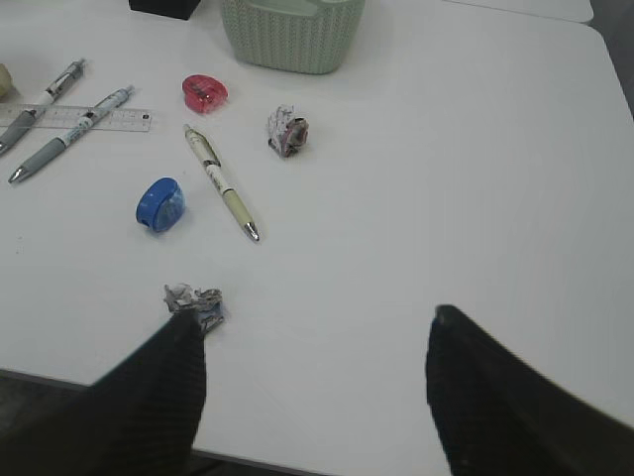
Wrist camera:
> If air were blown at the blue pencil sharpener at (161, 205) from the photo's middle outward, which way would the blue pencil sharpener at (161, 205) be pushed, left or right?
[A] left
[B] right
[A]
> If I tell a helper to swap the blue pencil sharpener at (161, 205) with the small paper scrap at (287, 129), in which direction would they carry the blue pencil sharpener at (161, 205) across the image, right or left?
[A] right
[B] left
[A]
